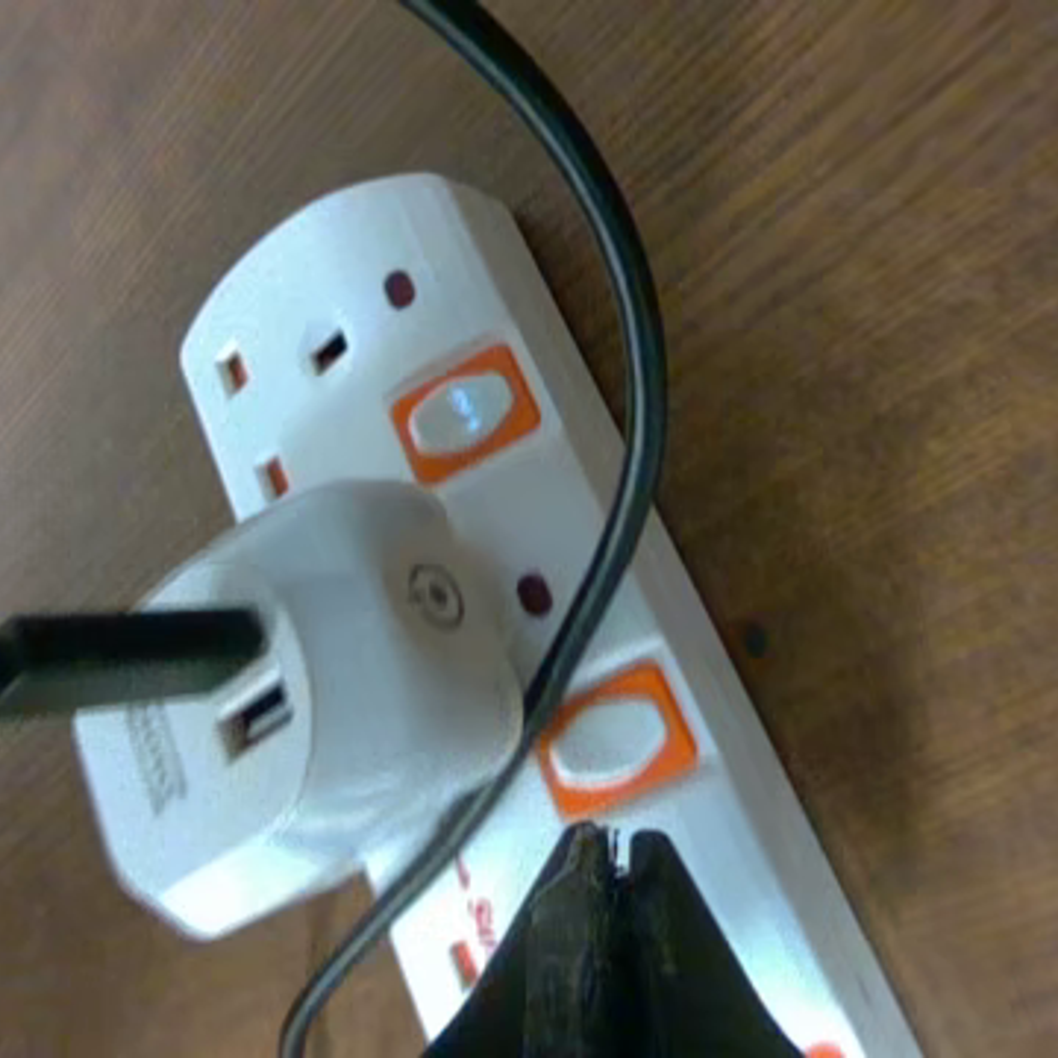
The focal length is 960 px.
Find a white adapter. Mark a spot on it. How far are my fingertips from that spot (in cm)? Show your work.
Where the fingertips would meet: at (624, 876), depth: about 9.5 cm
White adapter: at (260, 780), depth: about 12.1 cm
Ahead = object depth - fingertip depth = 12.1 - 9.5 = 2.6 cm
Right of the fingertips: about -4.6 cm
Down from the fingertips: about -0.3 cm
Total distance = sqrt(ahead^2 + right^2 + down^2) = sqrt(2.6^2 + (-4.6)^2 + (-0.3)^2) = 5.3 cm
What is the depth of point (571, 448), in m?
0.14
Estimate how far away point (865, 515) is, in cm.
14.6
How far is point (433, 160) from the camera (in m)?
0.19
